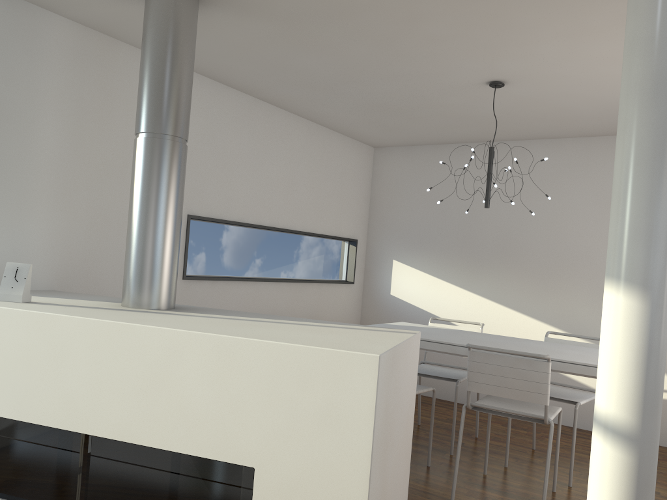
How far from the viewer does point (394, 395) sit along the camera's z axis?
190cm

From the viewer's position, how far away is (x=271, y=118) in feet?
13.7

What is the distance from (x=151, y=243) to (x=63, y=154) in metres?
0.94

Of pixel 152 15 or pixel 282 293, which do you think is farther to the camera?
pixel 282 293

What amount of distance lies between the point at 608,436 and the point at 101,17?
2810 millimetres

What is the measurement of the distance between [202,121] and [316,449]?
8.36 feet

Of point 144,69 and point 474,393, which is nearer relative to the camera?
point 144,69

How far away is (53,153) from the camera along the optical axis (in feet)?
9.36

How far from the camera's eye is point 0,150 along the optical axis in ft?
8.69

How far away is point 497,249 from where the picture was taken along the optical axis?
4.73 metres

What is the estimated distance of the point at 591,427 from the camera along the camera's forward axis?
4.28 metres

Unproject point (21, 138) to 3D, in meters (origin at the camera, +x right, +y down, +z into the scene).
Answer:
(-1.47, -0.59, 2.72)

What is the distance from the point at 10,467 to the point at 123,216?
1.52 meters

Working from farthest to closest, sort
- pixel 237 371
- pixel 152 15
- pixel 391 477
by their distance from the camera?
1. pixel 152 15
2. pixel 391 477
3. pixel 237 371

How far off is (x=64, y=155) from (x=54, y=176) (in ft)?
0.41

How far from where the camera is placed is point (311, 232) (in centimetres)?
469

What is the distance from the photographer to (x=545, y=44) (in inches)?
107

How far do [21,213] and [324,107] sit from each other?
218cm

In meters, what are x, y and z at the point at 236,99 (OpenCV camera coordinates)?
(-0.65, -1.11, 3.87)

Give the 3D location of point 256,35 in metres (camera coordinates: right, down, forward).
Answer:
(-0.38, -1.15, 2.89)

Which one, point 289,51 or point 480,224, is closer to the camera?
point 289,51

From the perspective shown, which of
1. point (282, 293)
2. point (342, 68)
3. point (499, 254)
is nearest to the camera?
point (342, 68)

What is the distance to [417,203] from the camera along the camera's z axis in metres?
5.15
